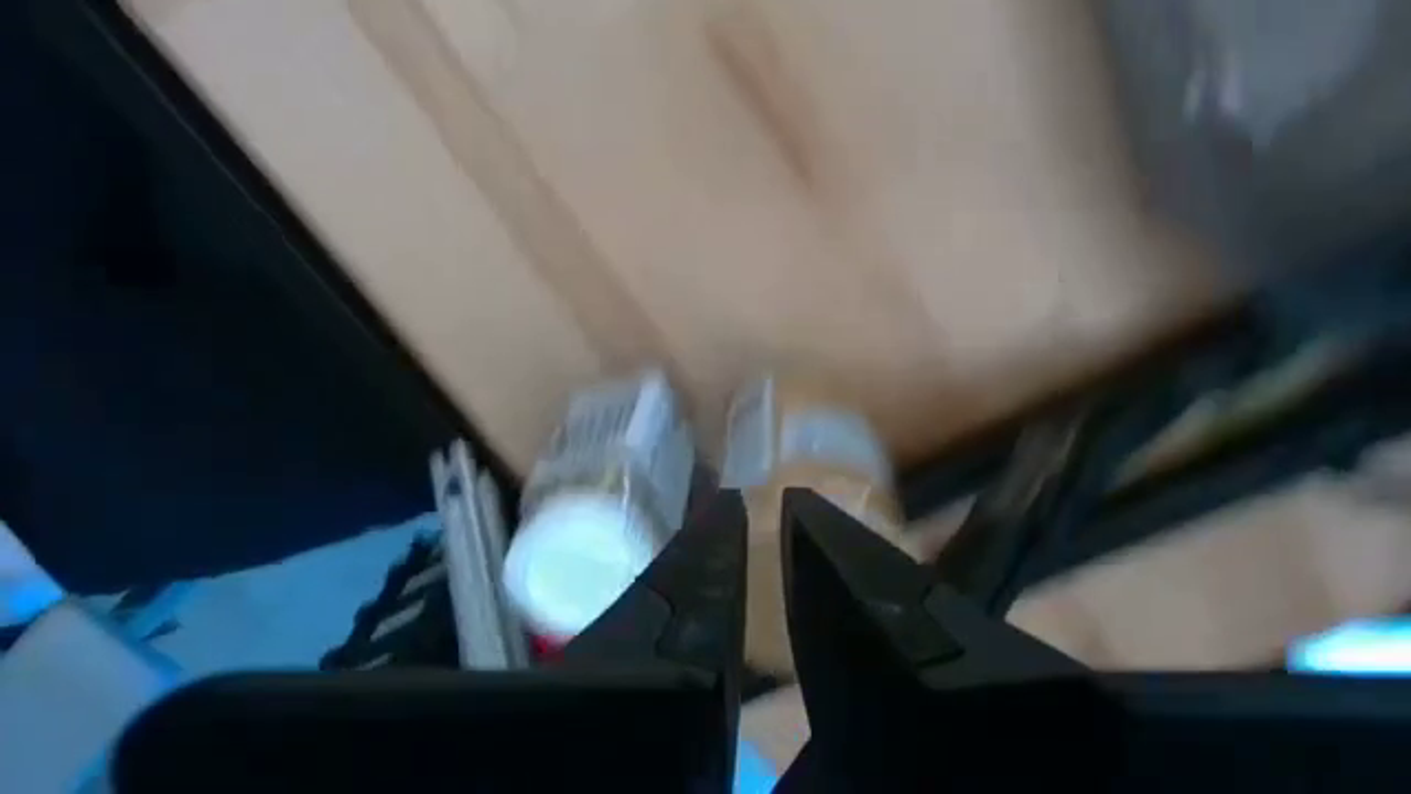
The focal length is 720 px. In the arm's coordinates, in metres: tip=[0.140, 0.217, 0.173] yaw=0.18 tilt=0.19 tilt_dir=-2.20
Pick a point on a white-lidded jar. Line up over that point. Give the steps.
White-lidded jar: pixel (587, 508)
Where the gripper would land: (801, 224)
Gap right in the picture ≈ -0.055 m
Gap up in the picture ≈ -0.057 m
Picture right, in the arm's axes = (cos(yaw), sin(yaw)) = (cos(0.18), sin(0.18)) = (0.984, 0.179)
Picture up, in the arm's axes = (-sin(yaw), cos(yaw)) = (-0.179, 0.984)
Move = gap right × picture right + gap up × picture up = -0.055 × (0.984, 0.179) + (-0.057) × (-0.179, 0.984) = (-0.044, -0.066) m
New position = tip + move = (0.140, 0.217) + (-0.044, -0.066) = (0.096, 0.151) m
Length of the move = √((-0.044)² + (-0.066)²) = 0.079 m
Lined up before the move (within 0.02 m)? 0.079 ≥ 0.02, so no
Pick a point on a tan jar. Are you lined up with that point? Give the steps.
Tan jar: pixel (810, 448)
Where the gripper would land: (801, 224)
Gap right in the picture ≈ 0.008 m
Gap up in the picture ≈ -0.057 m
Picture right, in the arm's axes = (cos(yaw), sin(yaw)) = (cos(0.18), sin(0.18)) = (0.984, 0.179)
Picture up, in the arm's axes = (-sin(yaw), cos(yaw)) = (-0.179, 0.984)
Move = gap right × picture right + gap up × picture up = 0.008 × (0.984, 0.179) + (-0.057) × (-0.179, 0.984) = (0.018, -0.055) m
New position = tip + move = (0.140, 0.217) + (0.018, -0.055) = (0.158, 0.162) m
Length of the move = √(0.018² + (-0.055)²) = 0.058 m
Lined up (within 0.02 m)? 0.058 ≥ 0.02, so no
